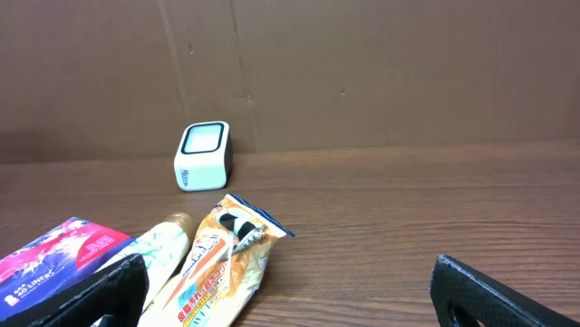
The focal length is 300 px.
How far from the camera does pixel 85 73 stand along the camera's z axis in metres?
0.635

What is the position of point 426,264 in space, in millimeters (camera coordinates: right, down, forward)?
(155, 114, 325)

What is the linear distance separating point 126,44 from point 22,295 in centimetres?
49.5

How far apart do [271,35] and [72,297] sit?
0.557m

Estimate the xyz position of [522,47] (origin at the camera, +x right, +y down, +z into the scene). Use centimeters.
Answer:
(40.8, -19.8, 50.4)

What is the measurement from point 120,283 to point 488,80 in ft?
2.106

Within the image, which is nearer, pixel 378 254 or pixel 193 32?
pixel 378 254

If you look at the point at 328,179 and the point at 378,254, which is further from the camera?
the point at 328,179

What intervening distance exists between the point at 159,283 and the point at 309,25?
0.475m

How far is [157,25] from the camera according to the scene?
1.877 feet

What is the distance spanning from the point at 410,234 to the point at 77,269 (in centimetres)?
37.5

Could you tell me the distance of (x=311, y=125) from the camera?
619mm

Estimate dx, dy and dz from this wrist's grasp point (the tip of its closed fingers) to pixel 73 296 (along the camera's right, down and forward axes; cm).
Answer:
(-4.8, -0.5, -3.0)

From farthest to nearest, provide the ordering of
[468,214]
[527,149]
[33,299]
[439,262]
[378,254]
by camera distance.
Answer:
[527,149] → [468,214] → [378,254] → [33,299] → [439,262]

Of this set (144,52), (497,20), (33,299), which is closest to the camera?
(33,299)

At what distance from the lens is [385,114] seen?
587 millimetres

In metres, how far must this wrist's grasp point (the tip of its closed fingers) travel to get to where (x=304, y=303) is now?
0.230

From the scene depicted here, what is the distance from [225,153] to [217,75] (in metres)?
0.178

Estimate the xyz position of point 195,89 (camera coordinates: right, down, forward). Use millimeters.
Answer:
(-194, -153, 618)

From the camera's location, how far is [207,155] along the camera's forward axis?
51.0 centimetres

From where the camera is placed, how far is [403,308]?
0.280 metres

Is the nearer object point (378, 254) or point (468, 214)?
point (378, 254)

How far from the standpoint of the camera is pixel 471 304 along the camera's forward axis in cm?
7.4

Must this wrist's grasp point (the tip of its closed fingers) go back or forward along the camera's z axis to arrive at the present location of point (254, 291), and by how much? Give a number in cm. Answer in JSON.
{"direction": "forward", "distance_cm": 20.0}

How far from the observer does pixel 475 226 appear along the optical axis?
371 millimetres

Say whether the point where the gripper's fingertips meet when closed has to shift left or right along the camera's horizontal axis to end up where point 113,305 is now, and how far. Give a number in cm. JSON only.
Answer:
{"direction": "left", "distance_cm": 4.6}

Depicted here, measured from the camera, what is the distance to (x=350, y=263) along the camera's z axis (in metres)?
0.338
